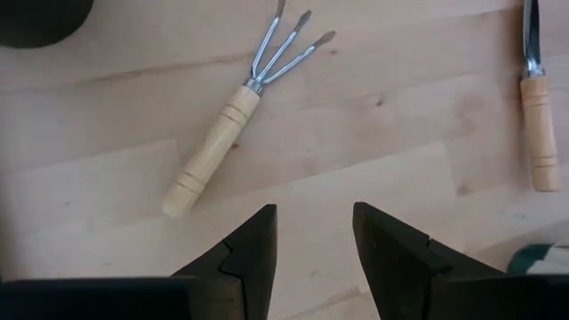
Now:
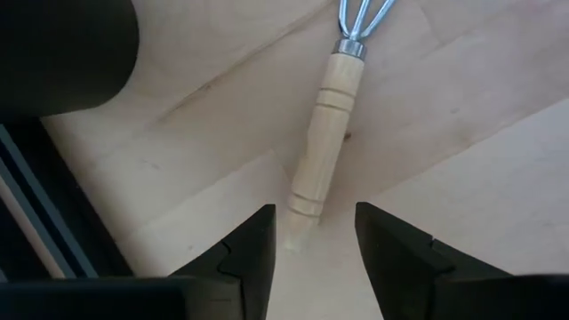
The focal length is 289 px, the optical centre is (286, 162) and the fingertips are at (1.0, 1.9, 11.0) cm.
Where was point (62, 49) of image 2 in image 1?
out of view
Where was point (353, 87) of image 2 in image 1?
[249, 111]
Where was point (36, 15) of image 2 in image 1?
out of view
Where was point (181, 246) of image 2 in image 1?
[58, 202]
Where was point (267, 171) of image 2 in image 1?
[166, 152]
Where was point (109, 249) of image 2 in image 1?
out of view
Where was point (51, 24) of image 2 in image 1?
out of view
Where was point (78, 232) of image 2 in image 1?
out of view
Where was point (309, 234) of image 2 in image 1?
[187, 206]
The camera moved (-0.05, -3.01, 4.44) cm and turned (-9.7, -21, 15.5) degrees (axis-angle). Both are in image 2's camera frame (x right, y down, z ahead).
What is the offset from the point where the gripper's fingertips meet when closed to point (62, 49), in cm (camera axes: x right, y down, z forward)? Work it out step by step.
Same point in image 1: out of view, so can't triangulate
Depth ~ 11.3 cm
Right of the camera ~ -8.9 cm
Down from the camera ~ -4.5 cm
From the fingertips = (right, down, depth) - fingertips = (-8.9, -4.5, 11.3) - (1.0, 1.9, 11.0) = (-9.9, -6.4, 0.3) cm
Would the fingertips close on that exact spot? no
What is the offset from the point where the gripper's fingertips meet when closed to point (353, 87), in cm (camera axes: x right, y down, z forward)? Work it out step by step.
Same point in image 1: (249, 111)
Lens distortion: small
Without the rotation = (249, 111) rotated by (9.7, 21, -15.5) degrees = (336, 55)
Disparity in y = 55 - 87 = -32 px
Pixels from centre = 55 - 162 = -107 px
Depth = (focal length * move down - pixels from centre * move ahead) / disparity = (289 * (-3.01) - (-107) * 4.44) / (-32) = (-869.89 - (-475.08)) / (-32) = -394.81 / (-32) = 12.3 cm
Right of the camera = (x - centre x) * depth / focal length = (353 - 286) * 12.3 / 289 = 2.9 cm
Down from the camera = (y - centre y) * depth / focal length = (87 - 162) * 12.3 / 289 = -3.2 cm
From the fingertips = (right, down, depth) - fingertips = (2.9, -3.2, 12.3) - (1.0, 1.9, 11.0) = (1.9, -5.1, 1.3) cm
Would the fingertips close on that exact spot? no
